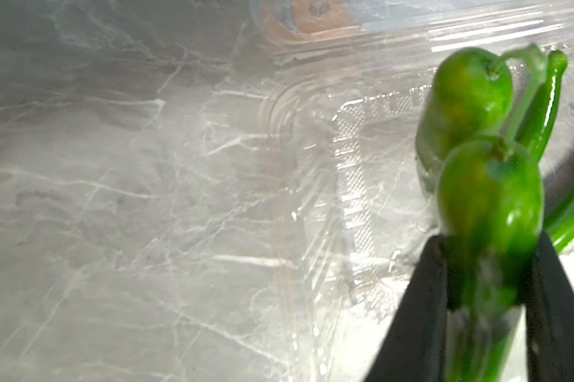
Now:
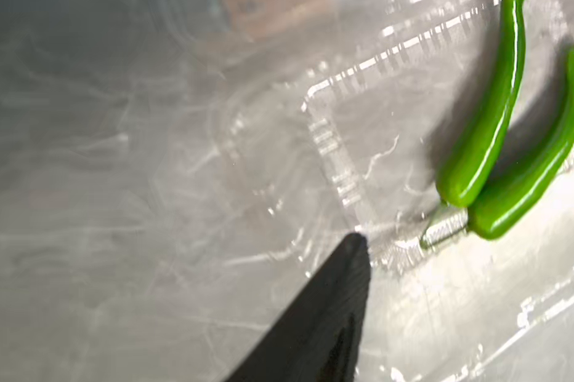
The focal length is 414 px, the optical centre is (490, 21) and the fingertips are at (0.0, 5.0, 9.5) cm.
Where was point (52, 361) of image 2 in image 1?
[18, 314]
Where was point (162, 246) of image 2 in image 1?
[161, 222]
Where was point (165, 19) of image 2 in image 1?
[236, 1]
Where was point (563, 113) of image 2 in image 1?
out of view
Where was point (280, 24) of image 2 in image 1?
[335, 33]
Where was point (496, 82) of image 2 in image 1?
[519, 143]
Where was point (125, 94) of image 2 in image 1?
[174, 61]
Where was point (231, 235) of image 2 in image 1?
[230, 229]
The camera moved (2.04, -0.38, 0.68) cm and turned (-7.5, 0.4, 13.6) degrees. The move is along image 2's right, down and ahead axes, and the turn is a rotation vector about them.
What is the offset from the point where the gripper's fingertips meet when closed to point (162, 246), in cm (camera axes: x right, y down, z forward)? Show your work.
Same point in image 1: (161, 222)
Lens distortion: small
With the camera's turn undone = (161, 222) rotated by (7.5, -0.4, -13.6) degrees = (224, 226)
Parallax in x = 224 − 162 = 62 px
Pixels from centre = 224 − 490 = -266 px
Depth = (focal length × move right − pixels from centre × move ahead) ÷ parallax = (414 × 2.04 − (-266) × 0.68) ÷ 62 = (844.56 − (-180.88)) ÷ 62 = 1025.44 ÷ 62 = 16.5 cm
Right of the camera ≈ -13.1 cm
Down from the camera ≈ 8.4 cm
From the fingertips = (right, down, depth) − fingertips = (-13.1, 8.4, 16.5) − (0.0, 5.0, 9.5) = (-13.1, 3.4, 7.0) cm
Between the fingers? no
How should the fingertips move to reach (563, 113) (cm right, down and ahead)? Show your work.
Same point in image 1: out of view, so can't triangulate
Depth ≈ 21.5 cm
Right of the camera ≈ 3.8 cm
Down from the camera ≈ 4.5 cm
From the fingertips = (right, down, depth) − fingertips = (3.8, 4.5, 21.5) − (0.0, 5.0, 9.5) = (3.8, -0.5, 12.0) cm
Between the fingers? no
